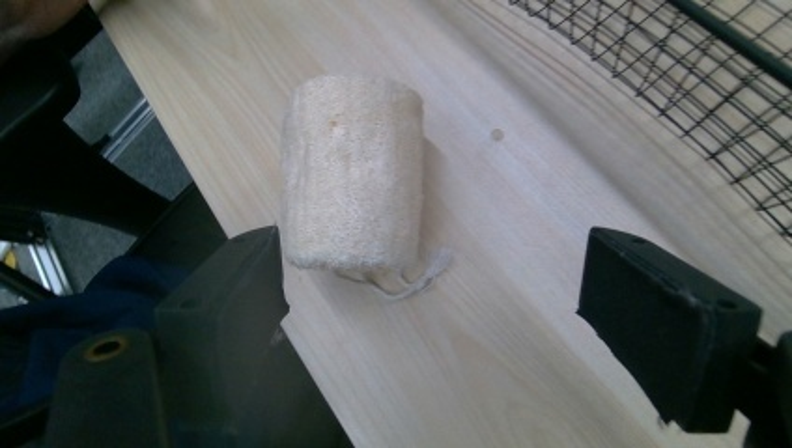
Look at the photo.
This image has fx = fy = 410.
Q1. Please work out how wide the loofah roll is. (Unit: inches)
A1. 2.4 inches

